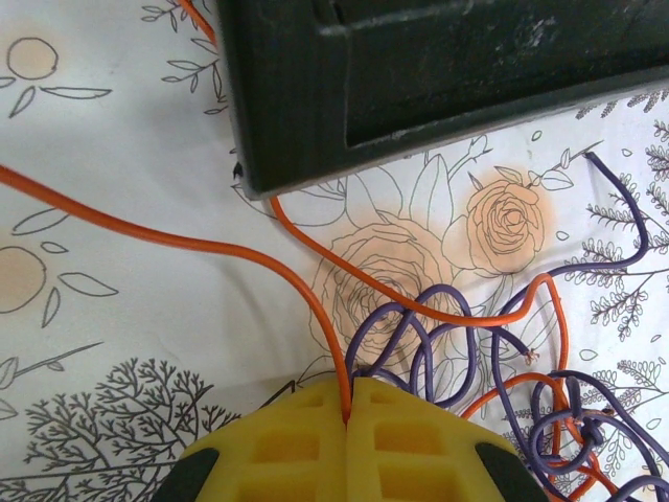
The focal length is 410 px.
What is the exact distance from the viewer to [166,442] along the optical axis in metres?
0.084

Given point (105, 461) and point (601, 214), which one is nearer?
point (105, 461)

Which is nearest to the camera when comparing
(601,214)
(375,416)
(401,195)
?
(375,416)

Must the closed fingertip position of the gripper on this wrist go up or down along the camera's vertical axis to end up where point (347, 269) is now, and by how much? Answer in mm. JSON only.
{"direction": "up", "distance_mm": 30}

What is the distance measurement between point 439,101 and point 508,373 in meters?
0.080

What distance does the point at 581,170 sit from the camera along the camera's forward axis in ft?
0.397

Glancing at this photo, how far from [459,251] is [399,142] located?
0.165 ft

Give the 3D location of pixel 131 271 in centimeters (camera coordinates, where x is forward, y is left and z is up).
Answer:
(8.3, 4.2, -0.4)

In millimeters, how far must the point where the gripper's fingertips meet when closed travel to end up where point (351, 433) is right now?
27

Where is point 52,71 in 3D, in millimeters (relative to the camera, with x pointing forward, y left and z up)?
(78, 56, 35)

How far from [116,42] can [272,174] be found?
53mm

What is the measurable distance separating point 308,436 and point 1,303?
62 millimetres

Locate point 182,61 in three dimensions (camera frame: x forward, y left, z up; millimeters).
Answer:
(86, 33, 40)

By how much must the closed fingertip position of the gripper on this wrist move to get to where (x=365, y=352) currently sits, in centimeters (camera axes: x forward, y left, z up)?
(0.5, -0.5, 1.0)

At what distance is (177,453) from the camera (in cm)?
8.5

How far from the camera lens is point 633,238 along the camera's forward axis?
0.128 metres

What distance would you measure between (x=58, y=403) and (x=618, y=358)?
0.149m

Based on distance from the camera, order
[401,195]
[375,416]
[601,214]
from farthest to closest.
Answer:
[601,214] > [401,195] > [375,416]

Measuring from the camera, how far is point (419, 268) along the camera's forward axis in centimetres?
10.3

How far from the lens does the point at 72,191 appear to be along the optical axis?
79mm

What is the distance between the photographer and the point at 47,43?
7.8 cm

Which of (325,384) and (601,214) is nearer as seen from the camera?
(325,384)

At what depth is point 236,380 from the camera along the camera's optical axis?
8.9 cm

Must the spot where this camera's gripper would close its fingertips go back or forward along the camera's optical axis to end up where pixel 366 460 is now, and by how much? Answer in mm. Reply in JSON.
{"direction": "back", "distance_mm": 34}

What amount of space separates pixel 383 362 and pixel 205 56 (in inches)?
3.16

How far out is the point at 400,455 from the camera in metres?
0.061

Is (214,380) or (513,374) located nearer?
(214,380)
